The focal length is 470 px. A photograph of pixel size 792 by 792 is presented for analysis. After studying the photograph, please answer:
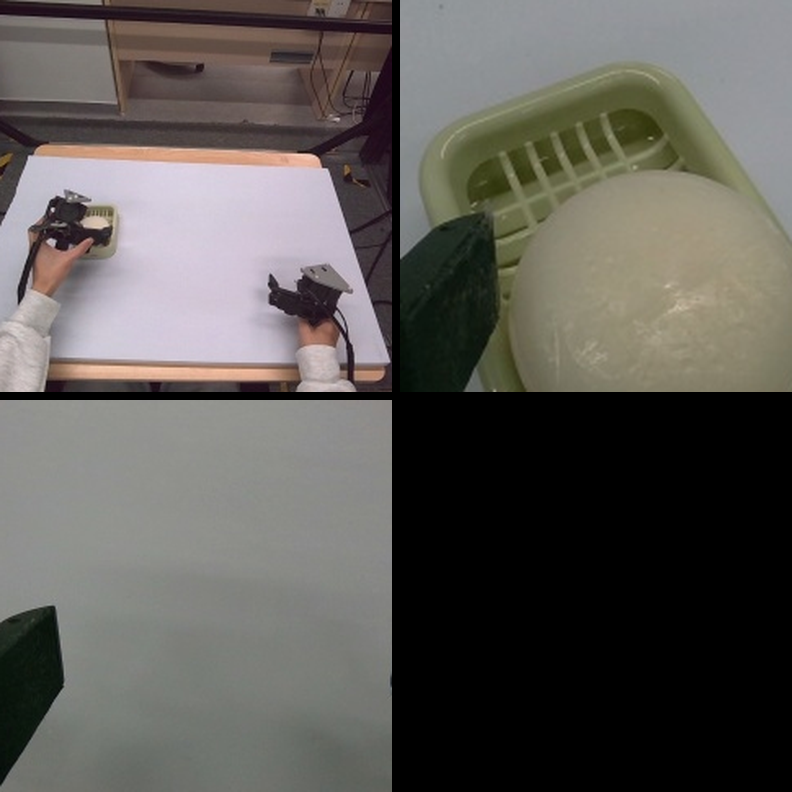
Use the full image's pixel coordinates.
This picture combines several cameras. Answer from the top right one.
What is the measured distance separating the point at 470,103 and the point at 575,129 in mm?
54

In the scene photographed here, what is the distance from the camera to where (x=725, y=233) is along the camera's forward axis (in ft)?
0.335

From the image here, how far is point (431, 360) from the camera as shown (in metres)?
0.069

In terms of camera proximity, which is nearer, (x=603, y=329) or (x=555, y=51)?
(x=603, y=329)

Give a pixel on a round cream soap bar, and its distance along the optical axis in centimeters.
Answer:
(658, 314), 9.3 centimeters

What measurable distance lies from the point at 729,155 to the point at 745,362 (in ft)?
0.210

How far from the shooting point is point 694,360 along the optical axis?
8.9 centimetres

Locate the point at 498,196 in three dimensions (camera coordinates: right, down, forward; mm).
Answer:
(-31, 0, 153)

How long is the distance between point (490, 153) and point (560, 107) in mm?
26

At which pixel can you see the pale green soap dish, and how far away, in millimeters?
(636, 160), 154 millimeters

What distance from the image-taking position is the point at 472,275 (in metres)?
0.084

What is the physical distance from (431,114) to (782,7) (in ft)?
0.504

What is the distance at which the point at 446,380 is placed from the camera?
0.074 meters

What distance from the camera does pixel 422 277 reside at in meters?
0.073

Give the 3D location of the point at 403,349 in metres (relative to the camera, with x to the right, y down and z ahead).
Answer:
(-0.026, 0.021, 0.064)

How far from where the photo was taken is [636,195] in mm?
109

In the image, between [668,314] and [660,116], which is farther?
[660,116]

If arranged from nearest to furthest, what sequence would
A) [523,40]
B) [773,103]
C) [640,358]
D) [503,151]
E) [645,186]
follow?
1. [640,358]
2. [645,186]
3. [503,151]
4. [773,103]
5. [523,40]

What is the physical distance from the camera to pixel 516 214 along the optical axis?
14.8cm
